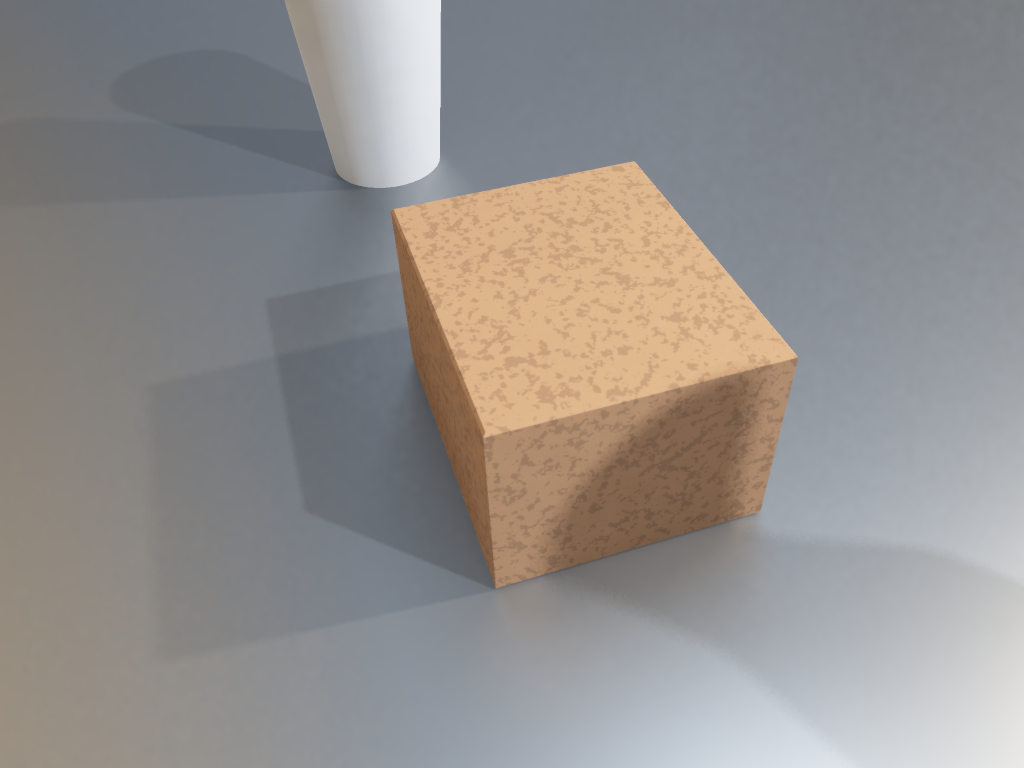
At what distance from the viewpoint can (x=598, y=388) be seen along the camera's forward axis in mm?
211

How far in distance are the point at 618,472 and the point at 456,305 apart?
0.060m

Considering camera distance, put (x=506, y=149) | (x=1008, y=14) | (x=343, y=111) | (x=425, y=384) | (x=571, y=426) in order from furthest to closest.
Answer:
(x=1008, y=14) → (x=506, y=149) → (x=343, y=111) → (x=425, y=384) → (x=571, y=426)

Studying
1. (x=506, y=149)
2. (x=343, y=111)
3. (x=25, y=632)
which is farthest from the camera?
(x=506, y=149)

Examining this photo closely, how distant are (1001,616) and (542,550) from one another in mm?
119

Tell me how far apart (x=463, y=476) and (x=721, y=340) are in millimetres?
81

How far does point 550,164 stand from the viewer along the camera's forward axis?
1.324 ft

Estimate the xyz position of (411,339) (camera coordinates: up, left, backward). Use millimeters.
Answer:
(15, 34, -301)

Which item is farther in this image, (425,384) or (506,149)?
(506,149)

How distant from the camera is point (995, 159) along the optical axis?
39.3 cm

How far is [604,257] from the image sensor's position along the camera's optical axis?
0.814 ft

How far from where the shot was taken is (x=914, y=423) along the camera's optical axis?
28.2 centimetres

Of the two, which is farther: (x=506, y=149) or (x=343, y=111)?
(x=506, y=149)

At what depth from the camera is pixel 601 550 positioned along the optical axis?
0.246 m

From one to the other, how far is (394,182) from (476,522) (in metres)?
0.196

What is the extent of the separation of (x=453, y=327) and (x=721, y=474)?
0.266 feet

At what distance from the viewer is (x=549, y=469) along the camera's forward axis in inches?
8.50

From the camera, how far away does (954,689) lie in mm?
218

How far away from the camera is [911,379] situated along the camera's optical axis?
29.6 centimetres

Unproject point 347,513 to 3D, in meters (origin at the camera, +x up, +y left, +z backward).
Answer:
(-0.038, 0.048, -0.264)

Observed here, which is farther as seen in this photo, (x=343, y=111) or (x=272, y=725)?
(x=343, y=111)

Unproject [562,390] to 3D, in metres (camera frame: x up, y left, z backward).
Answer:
(-0.002, -0.012, -0.211)

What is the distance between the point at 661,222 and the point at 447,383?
7.9cm
